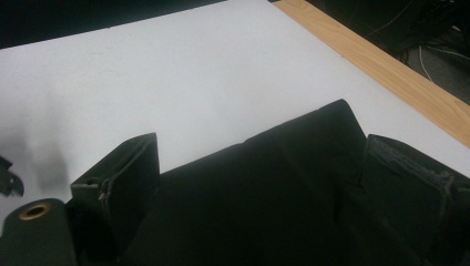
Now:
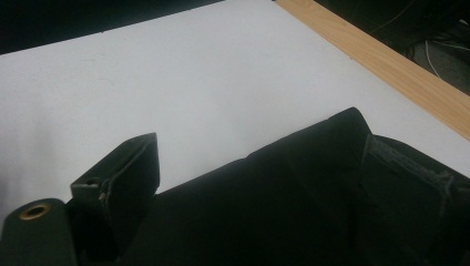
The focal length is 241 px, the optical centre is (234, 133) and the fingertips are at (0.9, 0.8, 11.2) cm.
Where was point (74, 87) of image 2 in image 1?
[83, 77]
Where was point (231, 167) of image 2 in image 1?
[229, 152]
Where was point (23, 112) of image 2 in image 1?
[35, 99]
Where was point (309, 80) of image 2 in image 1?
[302, 75]
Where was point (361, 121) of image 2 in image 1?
[350, 112]
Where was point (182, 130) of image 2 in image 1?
[183, 118]
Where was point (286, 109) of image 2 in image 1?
[280, 100]
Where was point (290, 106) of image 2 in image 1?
[284, 99]
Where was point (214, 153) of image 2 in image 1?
[213, 138]
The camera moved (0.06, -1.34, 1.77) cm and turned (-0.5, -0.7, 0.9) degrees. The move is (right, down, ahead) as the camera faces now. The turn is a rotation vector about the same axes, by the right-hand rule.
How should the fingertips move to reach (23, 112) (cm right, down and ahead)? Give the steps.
In image 1: (35, 99)
Lens distortion: small
Without the rotation = (35, 99) rotated by (0.5, 0.7, -0.9) degrees = (39, 100)
Parallax in x = 39 - 23 = 16 px
Pixels from centre = 39 - 234 = -195 px
Depth = (focal length * move right - pixels from centre * move ahead) / parallax = (241 * 0.06 - (-195) * 1.77) / 16 = (14.46 - (-345.15)) / 16 = 359.61 / 16 = 22.5 cm
Right of the camera = (x - centre x) * depth / focal length = (23 - 234) * 22.5 / 241 = -19.7 cm
Down from the camera = (y - centre y) * depth / focal length = (112 - 133) * 22.5 / 241 = -2.0 cm
Offset = (right, down, depth) - fingertips = (-19.7, -2.0, 22.5) - (0.9, 0.8, 11.2) = (-20.6, -2.8, 11.3) cm
Between the fingers? no
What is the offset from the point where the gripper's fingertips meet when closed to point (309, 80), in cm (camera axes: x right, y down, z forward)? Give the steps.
In image 1: (302, 75)
Lens distortion: small
Without the rotation = (302, 75) rotated by (0.5, 0.7, -0.9) degrees = (304, 71)
Parallax in y = 71 - 80 = -9 px, too small to triangulate
Depth by eye: about 26.4 cm
Right of the camera = (x - centre x) * depth / focal length = (309 - 234) * 26.4 / 241 = 8.2 cm
Down from the camera = (y - centre y) * depth / focal length = (80 - 133) * 26.4 / 241 = -5.8 cm
Offset = (right, down, depth) - fingertips = (8.2, -5.8, 26.4) - (0.9, 0.8, 11.2) = (7.3, -6.6, 15.2) cm
Between the fingers? no
